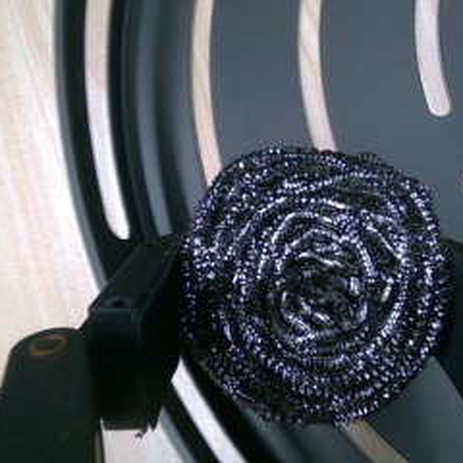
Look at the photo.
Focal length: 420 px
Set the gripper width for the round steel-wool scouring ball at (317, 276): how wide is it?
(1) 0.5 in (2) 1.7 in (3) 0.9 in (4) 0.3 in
2

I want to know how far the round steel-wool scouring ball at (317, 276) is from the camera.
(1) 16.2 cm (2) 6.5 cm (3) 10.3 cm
2

